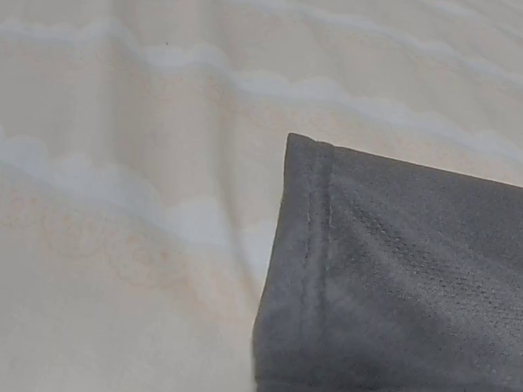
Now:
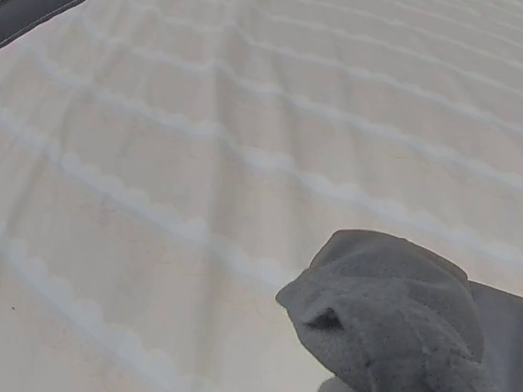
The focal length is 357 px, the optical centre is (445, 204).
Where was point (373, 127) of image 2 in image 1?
[336, 18]
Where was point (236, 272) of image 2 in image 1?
[134, 228]
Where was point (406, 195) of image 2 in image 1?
[401, 93]
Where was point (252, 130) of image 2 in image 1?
[162, 26]
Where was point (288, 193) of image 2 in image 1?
[219, 97]
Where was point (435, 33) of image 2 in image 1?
out of view
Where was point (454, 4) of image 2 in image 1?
out of view
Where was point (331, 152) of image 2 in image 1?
[281, 44]
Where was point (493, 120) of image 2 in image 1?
[483, 20]
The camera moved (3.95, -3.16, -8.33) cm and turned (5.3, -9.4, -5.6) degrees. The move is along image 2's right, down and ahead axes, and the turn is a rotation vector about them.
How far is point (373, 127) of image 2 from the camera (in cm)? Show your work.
Same point in image 1: (336, 18)
Lens distortion: too large to triangulate
Estimated depth ≈ 29.4 cm
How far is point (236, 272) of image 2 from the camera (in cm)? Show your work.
Same point in image 1: (134, 228)
Lens distortion: too large to triangulate
Estimated depth ≈ 18.4 cm
